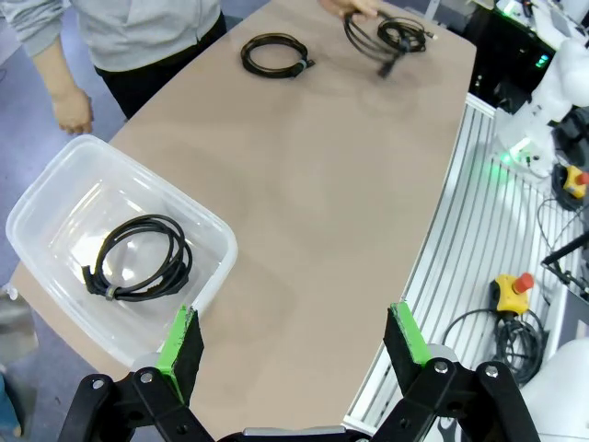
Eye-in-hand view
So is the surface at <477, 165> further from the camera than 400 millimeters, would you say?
yes

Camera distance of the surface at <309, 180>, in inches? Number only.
22.3

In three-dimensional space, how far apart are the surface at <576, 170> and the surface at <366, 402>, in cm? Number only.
93.1

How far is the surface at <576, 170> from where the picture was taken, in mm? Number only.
762

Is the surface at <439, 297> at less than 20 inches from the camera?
no

